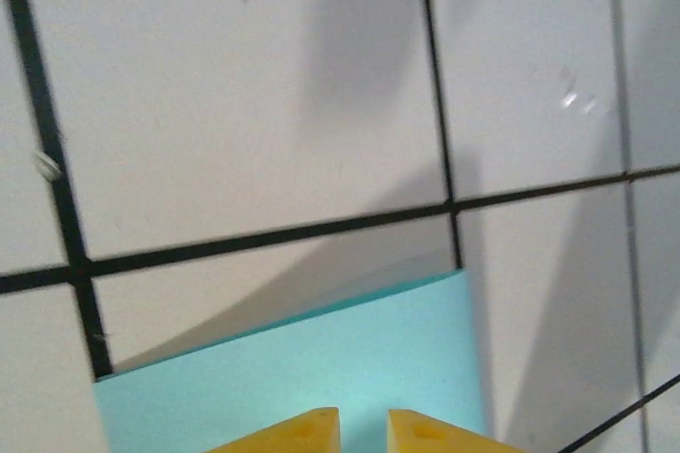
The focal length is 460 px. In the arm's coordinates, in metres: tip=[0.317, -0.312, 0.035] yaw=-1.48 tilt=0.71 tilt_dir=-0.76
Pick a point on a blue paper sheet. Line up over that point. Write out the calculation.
Blue paper sheet: at (369, 354)
Going straight down, the gripper lands at: (305, 397)
Error right in the image ≈ 0.020 m
Error up in the image ≈ 0.008 m
Image right, in the arm's axes = (cos(yaw), sin(yaw)) = (cos(-1.48), sin(-1.48)) = (0.091, -0.996)
Image up, in the arm's axes = (-sin(yaw), cos(yaw)) = (0.996, 0.091)
Move = error right · image right + error up · image up = 0.020 · (0.091, -0.996) + 0.008 · (0.996, 0.091) = (0.010, -0.019) m
Goal = tip + move = (0.317, -0.312) + (0.010, -0.019) = (0.327, -0.331) m
Length of the move = √(0.010² + (-0.019)²) = 0.021 m
Lined up before moving (within 0.02 m)? 0.021 ≥ 0.02, so no
